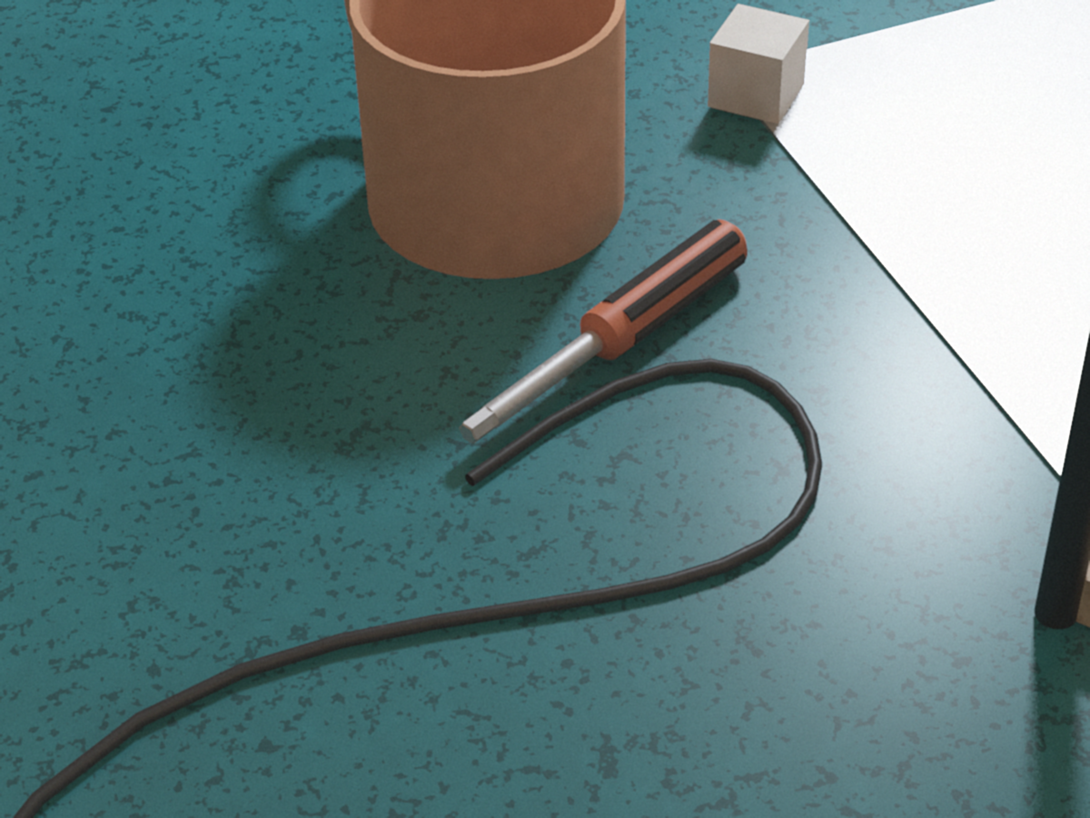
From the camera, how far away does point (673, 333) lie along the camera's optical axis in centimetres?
71.0

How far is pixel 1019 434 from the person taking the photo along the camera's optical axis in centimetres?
67.2

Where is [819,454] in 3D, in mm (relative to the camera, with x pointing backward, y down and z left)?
(-662, 14, -83)

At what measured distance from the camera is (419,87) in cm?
68.6

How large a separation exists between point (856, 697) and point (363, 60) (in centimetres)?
25.9

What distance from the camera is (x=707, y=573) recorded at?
2.060 feet

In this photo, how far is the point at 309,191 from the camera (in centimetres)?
76.9

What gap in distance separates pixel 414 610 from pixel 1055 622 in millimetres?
179

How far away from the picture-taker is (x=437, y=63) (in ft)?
2.525

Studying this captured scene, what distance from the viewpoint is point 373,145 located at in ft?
2.368

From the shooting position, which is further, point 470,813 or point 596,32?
point 596,32

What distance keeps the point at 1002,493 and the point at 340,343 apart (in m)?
0.215

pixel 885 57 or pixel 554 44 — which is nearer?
pixel 554 44

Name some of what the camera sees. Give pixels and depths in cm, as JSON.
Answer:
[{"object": "cube", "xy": [758, 63], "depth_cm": 77.6}]

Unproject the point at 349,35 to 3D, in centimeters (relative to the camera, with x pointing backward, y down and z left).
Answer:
(-84.0, -14.3, 7.5)

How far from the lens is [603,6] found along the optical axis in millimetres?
731

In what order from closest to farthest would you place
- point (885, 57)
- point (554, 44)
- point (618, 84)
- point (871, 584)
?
point (871, 584) < point (618, 84) < point (554, 44) < point (885, 57)

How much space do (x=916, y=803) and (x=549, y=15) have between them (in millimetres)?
317
